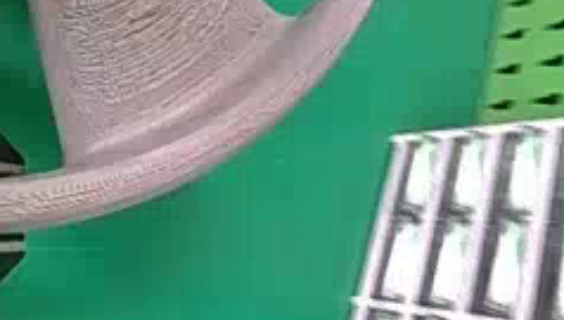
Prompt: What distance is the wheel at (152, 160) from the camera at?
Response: 12.9 centimetres

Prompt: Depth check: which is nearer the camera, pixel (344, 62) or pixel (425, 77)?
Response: pixel (344, 62)

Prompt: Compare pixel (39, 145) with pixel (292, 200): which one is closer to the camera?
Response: pixel (39, 145)

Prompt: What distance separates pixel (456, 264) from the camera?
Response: 40.7 centimetres

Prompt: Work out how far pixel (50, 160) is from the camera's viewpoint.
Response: 26.7 centimetres

